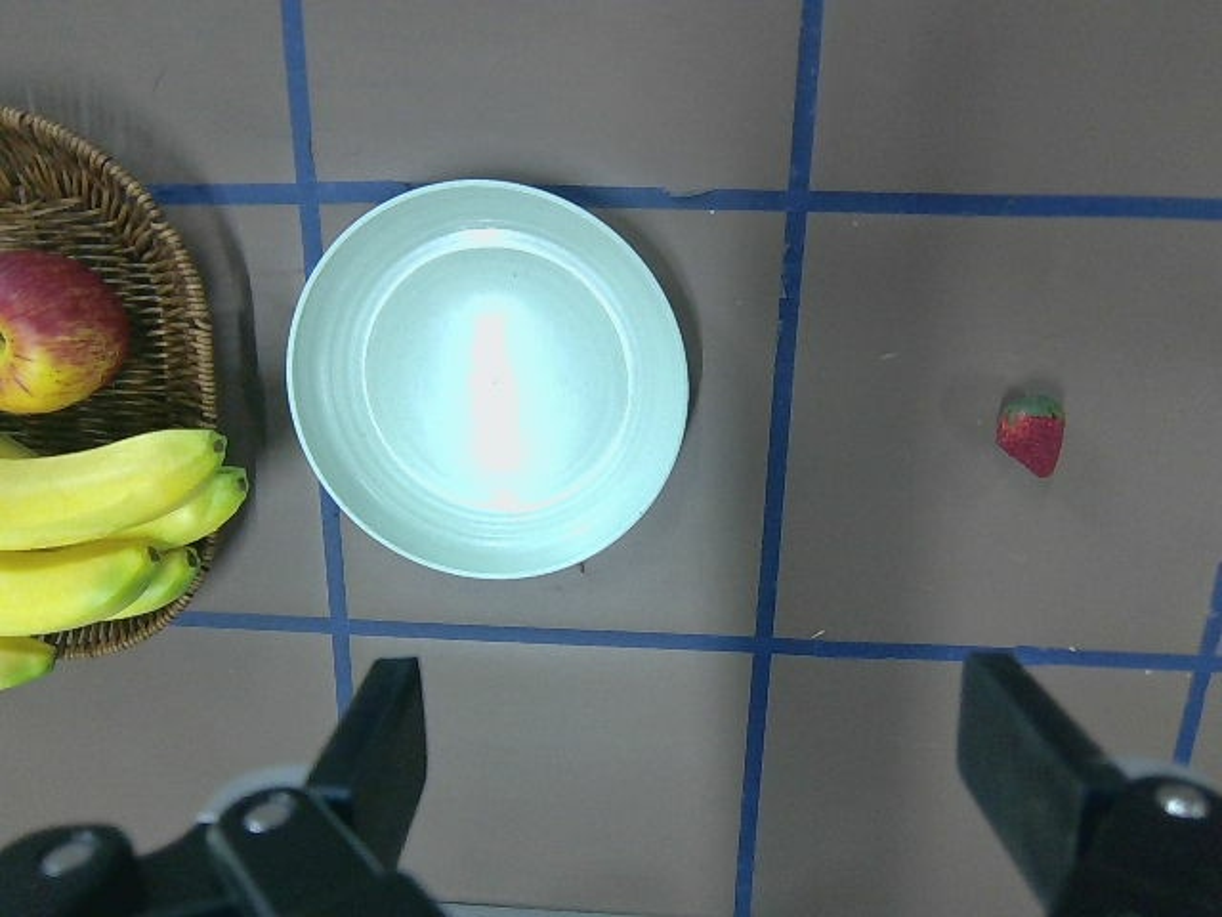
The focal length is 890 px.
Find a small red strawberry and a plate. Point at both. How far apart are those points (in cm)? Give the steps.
Small red strawberry: pixel (1033, 419), depth ~ 42.5 cm
Plate: pixel (489, 363), depth ~ 45.1 cm
Offset across the image ~ 26.5 cm
Depth offset = 45.1 - 42.5 = 2.6 cm
Straight-line distance = sqrt(offset across the image**2 + depth offset**2) = sqrt(26.5**2 + 2.6**2) = 26.6 cm
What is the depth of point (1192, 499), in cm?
45.8
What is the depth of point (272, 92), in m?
0.426
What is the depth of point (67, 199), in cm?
43.6
